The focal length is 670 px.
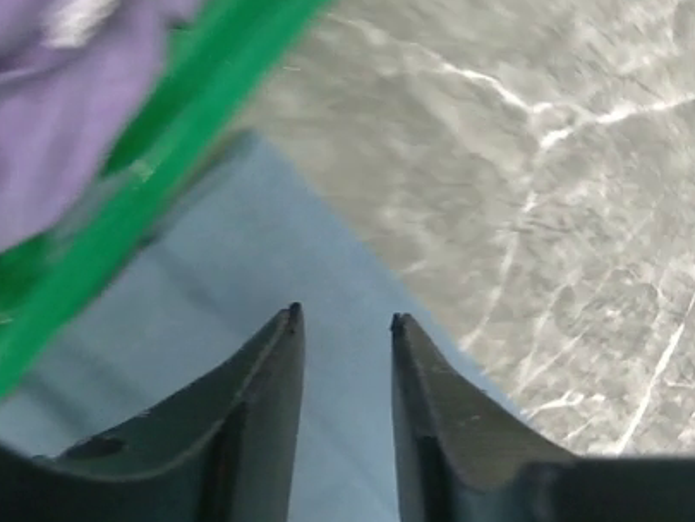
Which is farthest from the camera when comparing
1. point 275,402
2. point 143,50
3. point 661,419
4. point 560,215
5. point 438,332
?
point 661,419

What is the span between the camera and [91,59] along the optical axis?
0.672 ft

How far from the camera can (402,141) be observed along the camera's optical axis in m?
0.277

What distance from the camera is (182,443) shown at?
7.7 centimetres

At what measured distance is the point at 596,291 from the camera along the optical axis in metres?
0.333

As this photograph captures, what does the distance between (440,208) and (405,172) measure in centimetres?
2.3

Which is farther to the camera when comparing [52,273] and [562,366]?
[562,366]

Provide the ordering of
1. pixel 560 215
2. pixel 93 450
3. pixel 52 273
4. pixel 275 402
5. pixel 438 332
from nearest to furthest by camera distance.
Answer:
pixel 93 450 → pixel 275 402 → pixel 52 273 → pixel 438 332 → pixel 560 215

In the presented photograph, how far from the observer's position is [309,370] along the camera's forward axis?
0.273m

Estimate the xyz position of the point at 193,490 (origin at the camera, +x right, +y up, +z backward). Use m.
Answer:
(-0.015, -0.022, -0.064)

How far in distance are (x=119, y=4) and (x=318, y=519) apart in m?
0.211

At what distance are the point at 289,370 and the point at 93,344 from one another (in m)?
0.136

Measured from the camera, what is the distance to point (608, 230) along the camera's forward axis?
0.332 meters

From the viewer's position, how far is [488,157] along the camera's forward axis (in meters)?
0.296

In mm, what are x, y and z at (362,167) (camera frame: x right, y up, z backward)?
(6, 38, -271)

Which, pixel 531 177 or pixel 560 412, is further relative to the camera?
pixel 560 412

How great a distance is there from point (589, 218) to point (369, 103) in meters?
0.131

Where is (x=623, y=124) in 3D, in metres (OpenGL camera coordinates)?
(0.138, 0.068, -0.327)

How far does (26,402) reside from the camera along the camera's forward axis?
0.231 meters

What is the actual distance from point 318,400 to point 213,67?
136 mm

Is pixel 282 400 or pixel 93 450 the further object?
pixel 282 400

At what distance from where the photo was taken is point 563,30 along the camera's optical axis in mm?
304

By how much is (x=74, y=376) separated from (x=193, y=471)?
0.616ft
